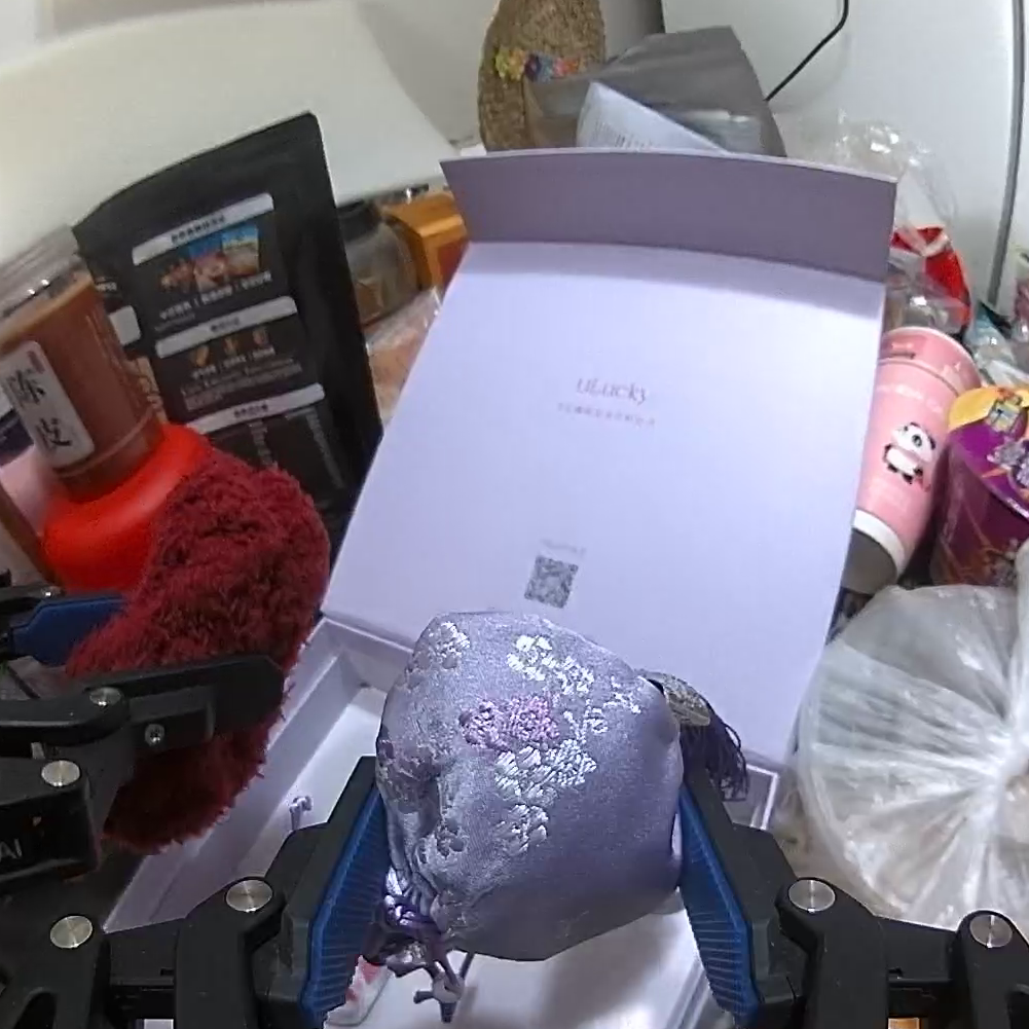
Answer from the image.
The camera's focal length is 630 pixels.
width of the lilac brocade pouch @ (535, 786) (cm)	5.0
